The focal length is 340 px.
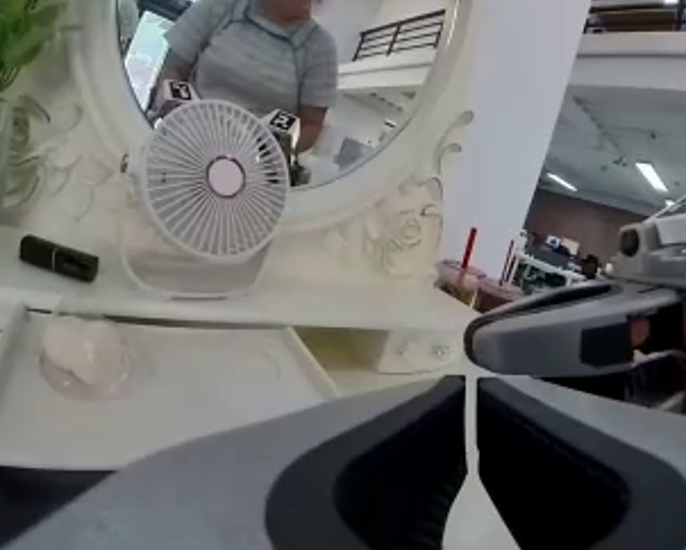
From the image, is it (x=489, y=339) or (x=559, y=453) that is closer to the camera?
(x=559, y=453)

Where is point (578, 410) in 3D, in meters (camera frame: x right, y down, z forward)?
(0.054, 0.036, 0.070)

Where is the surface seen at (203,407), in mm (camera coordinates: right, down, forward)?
(-101, 94, 253)

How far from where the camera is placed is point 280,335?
367 mm

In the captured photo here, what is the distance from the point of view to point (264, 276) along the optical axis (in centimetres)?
46.8

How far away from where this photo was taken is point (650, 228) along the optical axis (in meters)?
0.146

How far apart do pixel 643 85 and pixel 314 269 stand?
268.3 cm

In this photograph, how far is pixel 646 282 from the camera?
0.132 metres

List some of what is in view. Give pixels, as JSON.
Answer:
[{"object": "lipstick", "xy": [57, 260]}]

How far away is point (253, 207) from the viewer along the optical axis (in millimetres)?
354

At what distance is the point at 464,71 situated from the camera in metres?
0.466

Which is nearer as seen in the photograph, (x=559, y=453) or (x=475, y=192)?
(x=559, y=453)

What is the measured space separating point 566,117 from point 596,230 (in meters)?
2.015

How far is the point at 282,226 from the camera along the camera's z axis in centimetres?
45.3

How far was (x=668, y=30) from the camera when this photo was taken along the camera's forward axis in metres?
1.453

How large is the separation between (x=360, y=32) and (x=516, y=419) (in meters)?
0.536

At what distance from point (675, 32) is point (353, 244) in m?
2.823

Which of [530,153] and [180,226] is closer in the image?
[180,226]
